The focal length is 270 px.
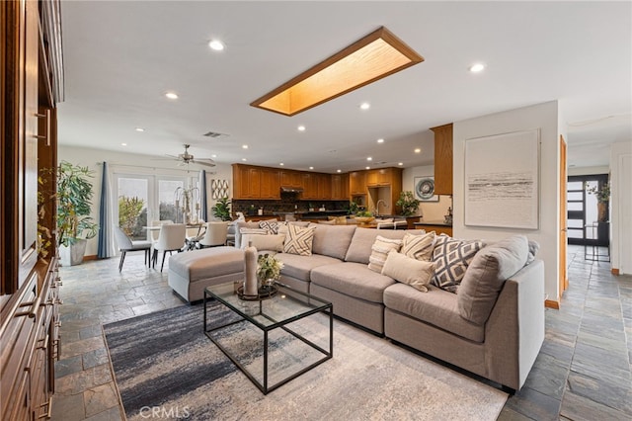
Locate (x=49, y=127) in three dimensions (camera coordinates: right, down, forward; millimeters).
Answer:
(-1855, -575, 1901)

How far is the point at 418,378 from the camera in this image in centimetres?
191

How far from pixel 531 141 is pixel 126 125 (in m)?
5.40

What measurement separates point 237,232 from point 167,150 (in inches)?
108

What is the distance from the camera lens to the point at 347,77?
2.77 metres

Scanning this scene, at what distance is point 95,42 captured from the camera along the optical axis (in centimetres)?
198

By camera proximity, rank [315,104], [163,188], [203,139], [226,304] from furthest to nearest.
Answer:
[163,188] → [203,139] → [315,104] → [226,304]

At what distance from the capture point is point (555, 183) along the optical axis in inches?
122

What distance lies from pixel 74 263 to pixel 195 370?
5175mm

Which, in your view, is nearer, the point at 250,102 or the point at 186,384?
the point at 186,384

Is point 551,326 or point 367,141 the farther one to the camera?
point 367,141

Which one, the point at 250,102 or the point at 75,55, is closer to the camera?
the point at 75,55

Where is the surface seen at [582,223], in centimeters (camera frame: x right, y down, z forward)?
(772, 39, 791)

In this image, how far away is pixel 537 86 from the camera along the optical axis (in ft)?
8.79

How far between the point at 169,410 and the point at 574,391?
8.55 ft

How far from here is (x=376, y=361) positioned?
212cm

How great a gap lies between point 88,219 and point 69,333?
4179 millimetres

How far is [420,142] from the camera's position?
521 centimetres

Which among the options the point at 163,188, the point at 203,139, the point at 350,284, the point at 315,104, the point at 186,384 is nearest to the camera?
the point at 186,384

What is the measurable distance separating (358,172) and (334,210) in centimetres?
199

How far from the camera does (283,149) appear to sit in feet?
19.1

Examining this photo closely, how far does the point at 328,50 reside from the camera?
2064mm

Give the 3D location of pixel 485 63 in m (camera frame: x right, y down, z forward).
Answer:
(1.40, -1.21, 2.26)
